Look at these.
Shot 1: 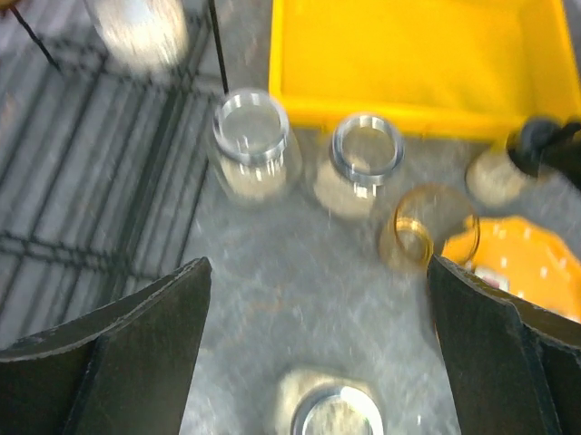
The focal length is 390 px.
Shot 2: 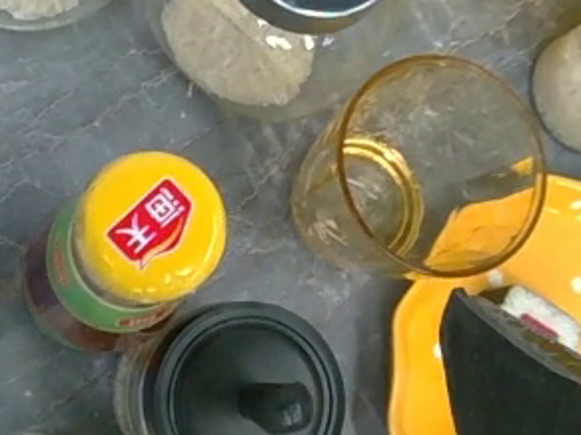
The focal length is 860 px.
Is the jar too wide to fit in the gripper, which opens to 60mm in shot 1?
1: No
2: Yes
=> 2
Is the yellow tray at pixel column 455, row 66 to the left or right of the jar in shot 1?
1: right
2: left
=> 1
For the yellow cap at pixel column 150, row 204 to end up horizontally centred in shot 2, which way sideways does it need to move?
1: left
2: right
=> 2
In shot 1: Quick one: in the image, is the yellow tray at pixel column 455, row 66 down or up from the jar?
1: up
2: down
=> 1
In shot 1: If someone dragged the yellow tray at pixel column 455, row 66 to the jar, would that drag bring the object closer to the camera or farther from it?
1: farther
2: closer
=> 2
